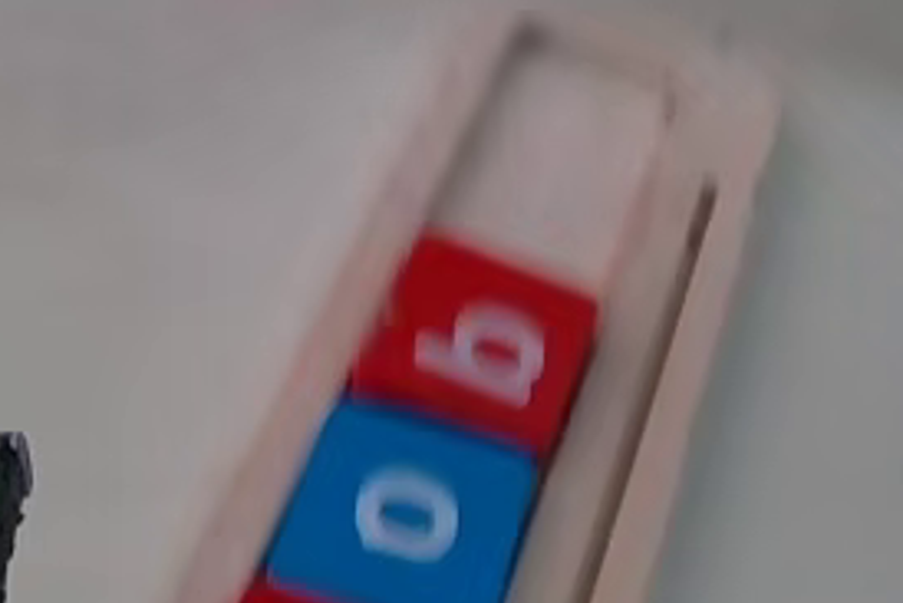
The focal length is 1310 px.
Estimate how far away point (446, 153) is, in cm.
22.5
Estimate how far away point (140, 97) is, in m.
0.231
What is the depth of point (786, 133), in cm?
24.1
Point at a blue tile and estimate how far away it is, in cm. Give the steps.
Position in the image: (407, 512)
Edges: (302, 483), (512, 560)
Size in pixels = √((512 - 302)² + (560 - 483)²) = 224 px
Actual size ≈ 3.0 cm
Distance from the camera = focal length · actual size / size in pixels = 1310 · 3.0 / 224 = 17.5 cm
